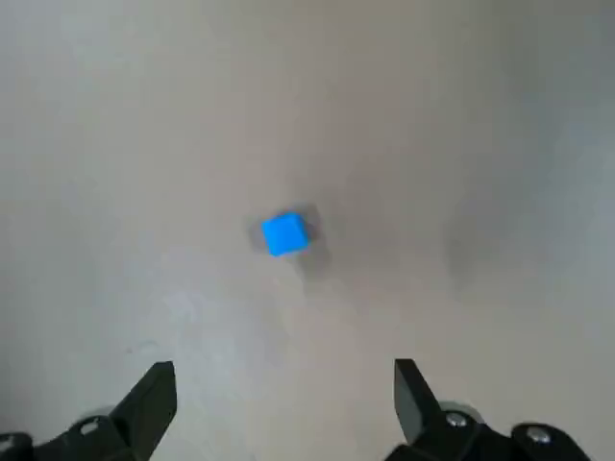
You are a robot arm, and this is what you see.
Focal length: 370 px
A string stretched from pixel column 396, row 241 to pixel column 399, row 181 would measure 3.5 cm.
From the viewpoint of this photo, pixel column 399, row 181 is 21.7 cm away.
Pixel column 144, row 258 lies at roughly 23.1 cm from the camera.
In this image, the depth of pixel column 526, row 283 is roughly 21.2 cm.
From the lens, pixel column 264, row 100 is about 22.2 cm away.
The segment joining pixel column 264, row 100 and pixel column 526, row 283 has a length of 18.6 cm.
